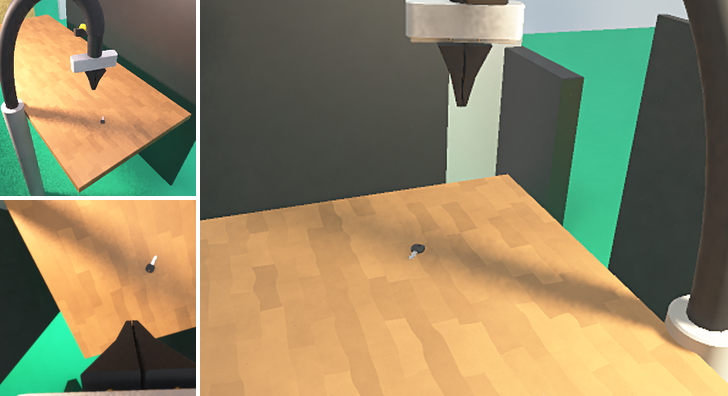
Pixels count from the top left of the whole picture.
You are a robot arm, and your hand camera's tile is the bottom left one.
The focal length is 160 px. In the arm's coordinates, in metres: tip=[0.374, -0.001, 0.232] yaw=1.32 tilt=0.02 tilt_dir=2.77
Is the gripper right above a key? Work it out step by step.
Key: at (151, 266)
Spot straight below the gripper: (124, 280)
Offset right in the image ≈ 0.057 m
Offset up in the image ≈ 0.030 m
Image right, in the arm's axes = (cos(yaw), sin(yaw)) = (cos(1.32), sin(1.32)) = (0.248, 0.969)
Image up, in the arm's axes = (-sin(yaw), cos(yaw)) = (-0.969, 0.248)
Move = offset right * image right + offset up * image up = 0.057 * (0.248, 0.969) + 0.030 * (-0.969, 0.248) = (-0.015, 0.063) m
New position = tip + move = (0.374, -0.001) + (-0.015, 0.063) = (0.359, 0.062) m
Distance to move = sqrt((-0.015)^2 + 0.063^2) = 0.065 m
Lined up (within 0.02 m)? 0.065 >= 0.02, so no
